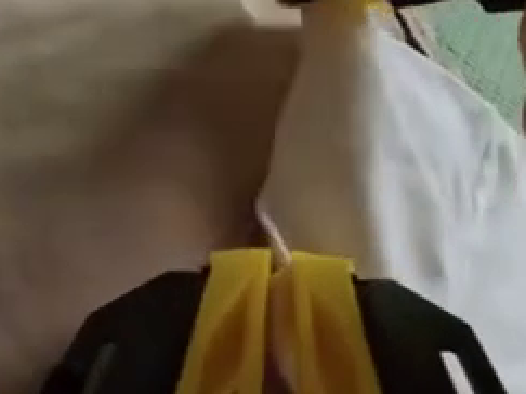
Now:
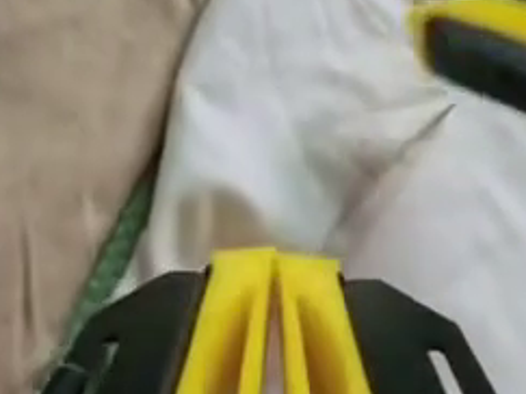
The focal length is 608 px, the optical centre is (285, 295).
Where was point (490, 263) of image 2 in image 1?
out of view
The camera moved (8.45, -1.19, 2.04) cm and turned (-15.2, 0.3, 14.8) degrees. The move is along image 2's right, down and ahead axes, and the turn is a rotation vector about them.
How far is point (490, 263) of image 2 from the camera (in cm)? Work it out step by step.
Match in image 1: out of view, so can't triangulate
Depth: about 31.2 cm
